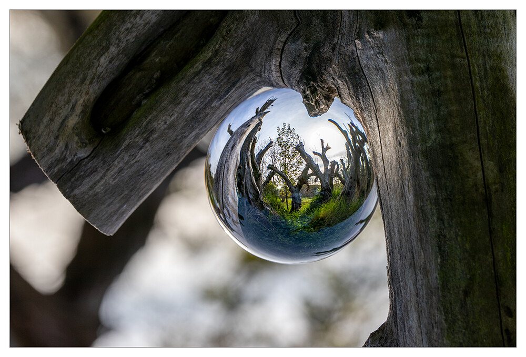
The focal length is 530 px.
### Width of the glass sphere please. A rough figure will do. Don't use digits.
Eight centimetres

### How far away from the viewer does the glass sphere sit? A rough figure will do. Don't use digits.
Twenty-three centimetres

